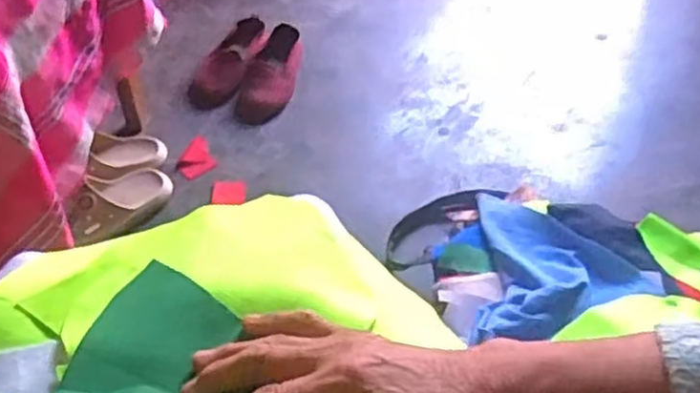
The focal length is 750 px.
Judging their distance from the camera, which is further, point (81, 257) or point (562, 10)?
point (562, 10)

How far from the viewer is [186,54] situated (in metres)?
1.519

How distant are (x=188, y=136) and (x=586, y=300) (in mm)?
718

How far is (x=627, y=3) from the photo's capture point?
1607mm

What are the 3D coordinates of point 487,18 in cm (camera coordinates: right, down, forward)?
(29.3, -38.7, 163.7)

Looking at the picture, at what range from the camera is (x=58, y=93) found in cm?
75.8

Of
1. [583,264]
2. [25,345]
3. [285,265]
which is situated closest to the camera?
[25,345]

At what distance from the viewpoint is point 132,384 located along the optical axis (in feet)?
1.320

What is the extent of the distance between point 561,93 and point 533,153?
15.7 centimetres

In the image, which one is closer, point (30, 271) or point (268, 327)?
point (268, 327)

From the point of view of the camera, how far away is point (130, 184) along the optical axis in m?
1.138

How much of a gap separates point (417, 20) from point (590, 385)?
1307 mm

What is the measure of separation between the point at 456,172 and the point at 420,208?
136 millimetres

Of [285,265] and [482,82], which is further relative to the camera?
[482,82]

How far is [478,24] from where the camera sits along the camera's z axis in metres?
1.616

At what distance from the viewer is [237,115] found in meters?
1.342

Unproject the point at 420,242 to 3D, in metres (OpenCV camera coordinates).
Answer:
(0.099, 0.066, 1.111)

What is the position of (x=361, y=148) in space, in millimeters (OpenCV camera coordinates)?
(17, -83, 1283)

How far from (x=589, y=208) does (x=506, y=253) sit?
0.439 ft

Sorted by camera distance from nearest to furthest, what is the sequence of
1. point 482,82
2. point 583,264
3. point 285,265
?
point 285,265, point 583,264, point 482,82

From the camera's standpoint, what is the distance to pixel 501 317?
0.915 m

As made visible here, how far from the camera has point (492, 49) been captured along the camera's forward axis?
1.503 m

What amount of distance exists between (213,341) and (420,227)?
73.8 cm
